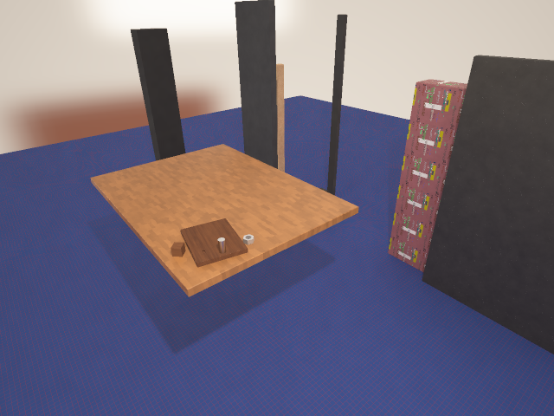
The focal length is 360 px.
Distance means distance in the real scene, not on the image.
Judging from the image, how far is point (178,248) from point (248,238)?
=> 22.5cm.
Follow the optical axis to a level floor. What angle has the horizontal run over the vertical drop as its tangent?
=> 61 degrees.
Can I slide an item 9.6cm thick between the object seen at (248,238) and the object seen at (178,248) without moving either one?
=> Yes.
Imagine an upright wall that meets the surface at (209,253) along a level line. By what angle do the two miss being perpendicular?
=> 0 degrees.
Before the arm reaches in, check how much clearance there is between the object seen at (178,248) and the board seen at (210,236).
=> 1.0cm.
